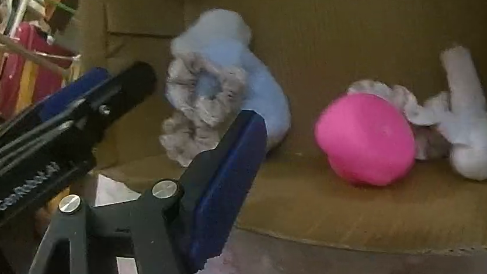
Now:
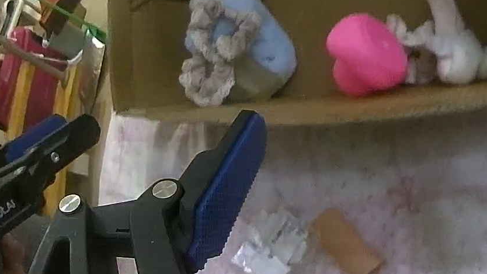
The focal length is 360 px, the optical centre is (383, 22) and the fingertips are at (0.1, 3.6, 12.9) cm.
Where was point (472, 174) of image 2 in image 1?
[482, 272]
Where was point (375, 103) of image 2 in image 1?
[375, 208]
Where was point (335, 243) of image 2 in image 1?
out of view
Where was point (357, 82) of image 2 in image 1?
[355, 174]
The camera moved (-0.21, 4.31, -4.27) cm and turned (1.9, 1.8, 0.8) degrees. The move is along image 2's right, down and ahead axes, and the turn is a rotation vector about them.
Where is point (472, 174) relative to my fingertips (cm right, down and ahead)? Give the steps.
Match in image 1: (482, 272)
Lens distortion: too large to triangulate
Estimated depth ≈ 18.3 cm
Right of the camera ≈ 4.9 cm
Down from the camera ≈ 8.4 cm
Offset = (right, down, depth) − fingertips = (4.9, 8.4, 18.3) − (0.1, 3.6, 12.9) = (4.8, 4.8, 5.4) cm
Between the fingers? no
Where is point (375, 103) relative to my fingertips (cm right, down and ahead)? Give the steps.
Match in image 1: (375, 208)
Lens distortion: too large to triangulate
Estimated depth ≈ 17.8 cm
Right of the camera = (x − centre x) × depth / focal length = (375 − 383) × 17.8 / 360 = -0.4 cm
Down from the camera = (y − centre y) × depth / focal length = (103 − 22) × 17.8 / 360 = 4.0 cm
Offset = (right, down, depth) − fingertips = (-0.4, 4.0, 17.8) − (0.1, 3.6, 12.9) = (-0.5, 0.4, 4.9) cm
Between the fingers? no
